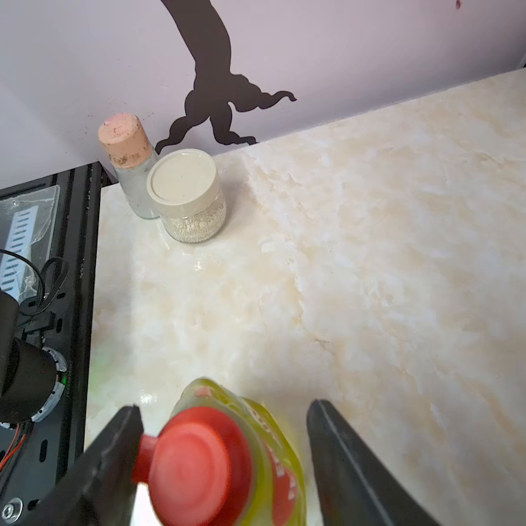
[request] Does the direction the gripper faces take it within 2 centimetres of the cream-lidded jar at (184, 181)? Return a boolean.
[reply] False
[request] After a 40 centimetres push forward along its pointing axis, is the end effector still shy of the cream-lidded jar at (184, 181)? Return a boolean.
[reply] False
